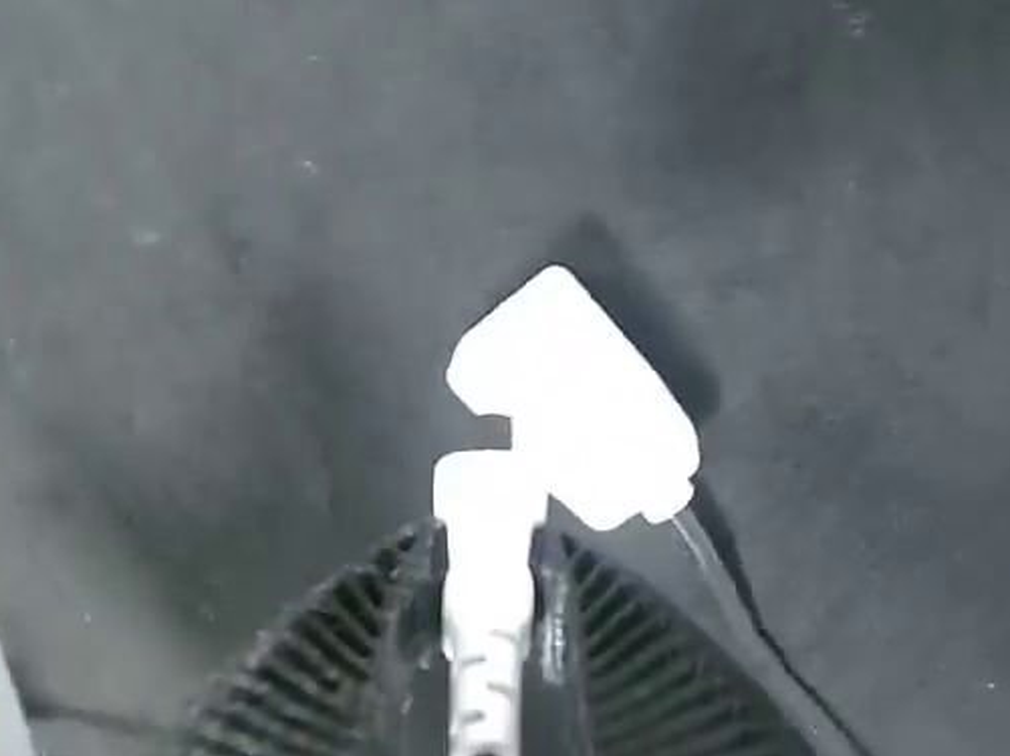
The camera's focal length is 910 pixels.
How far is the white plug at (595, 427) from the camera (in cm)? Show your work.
Real span ~ 5.8 cm
Edges: (494, 311), (672, 517)
Span in the image = sqrt((672 - 494)**2 + (517 - 311)**2) = 272 px
Depth = focal length * real span / span in the image = 910 * 5.8 / 272 = 19.4 cm
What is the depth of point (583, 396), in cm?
18.4
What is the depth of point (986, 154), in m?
0.17
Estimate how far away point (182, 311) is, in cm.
20.6
